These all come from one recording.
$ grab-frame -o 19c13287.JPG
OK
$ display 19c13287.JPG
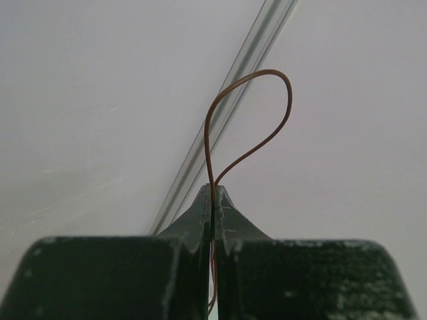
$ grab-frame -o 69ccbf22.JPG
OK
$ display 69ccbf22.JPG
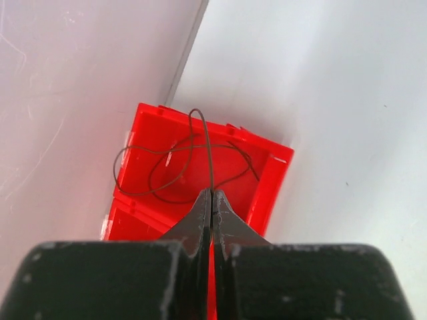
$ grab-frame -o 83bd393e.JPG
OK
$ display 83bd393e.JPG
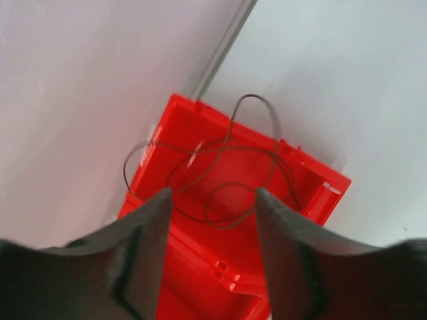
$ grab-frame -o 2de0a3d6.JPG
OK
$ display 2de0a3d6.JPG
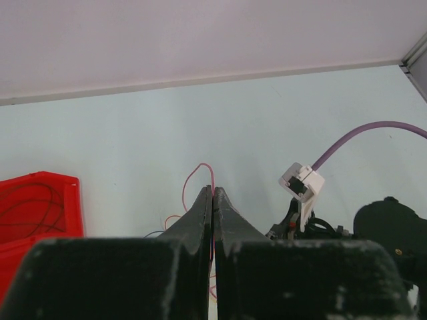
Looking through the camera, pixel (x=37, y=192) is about 47 centimeters away.
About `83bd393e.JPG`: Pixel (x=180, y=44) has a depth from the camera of 31 centimeters.
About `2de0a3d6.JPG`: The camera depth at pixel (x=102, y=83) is 64 centimeters.
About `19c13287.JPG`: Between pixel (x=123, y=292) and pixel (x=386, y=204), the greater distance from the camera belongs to pixel (x=386, y=204).
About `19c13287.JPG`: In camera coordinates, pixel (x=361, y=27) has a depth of 33 centimeters.
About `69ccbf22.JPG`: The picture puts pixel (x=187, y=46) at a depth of 40 centimeters.
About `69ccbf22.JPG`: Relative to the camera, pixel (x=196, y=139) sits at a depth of 36 centimeters.
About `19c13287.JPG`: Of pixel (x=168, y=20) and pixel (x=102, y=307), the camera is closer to pixel (x=102, y=307).
